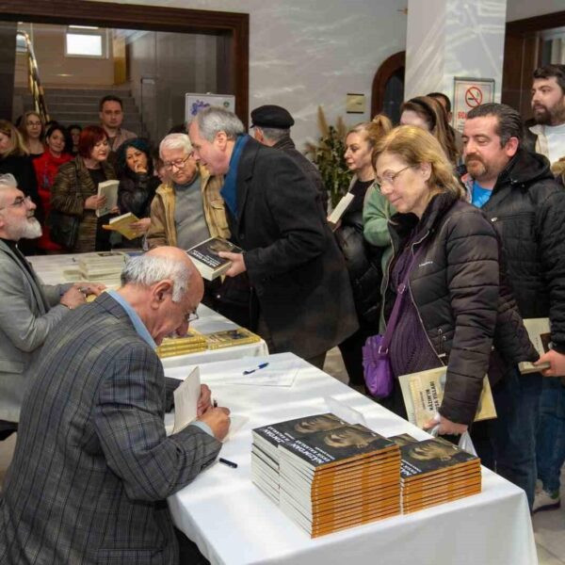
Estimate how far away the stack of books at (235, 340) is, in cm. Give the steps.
Edge pixels: (207, 344), (259, 336)
True span ≈ 21.4 cm
Span in the image = √((259 − 207)² + (344 − 336)²) = 53 px
Focal length ≈ 740 px
Distance from the camera = focal length × true span ÷ span in the image = 740 × 21.4 ÷ 53 = 298.8 cm
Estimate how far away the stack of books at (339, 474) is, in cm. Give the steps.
Edge pixels: (279, 481), (400, 481)
True span ≈ 25.5 cm
Span in the image = 400 − 279 = 121 px
Distance from the camera = focal length × true span ÷ span in the image = 740 × 25.5 ÷ 121 = 156.0 cm
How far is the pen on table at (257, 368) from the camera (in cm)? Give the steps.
Edge pixels: (243, 374), (269, 363)
True span ≈ 10.1 cm
Span in the image = √((269 − 243)² + (374 − 363)²) = 28 px
Distance from the camera = focal length × true span ÷ span in the image = 740 × 10.1 ÷ 28 = 266.9 cm
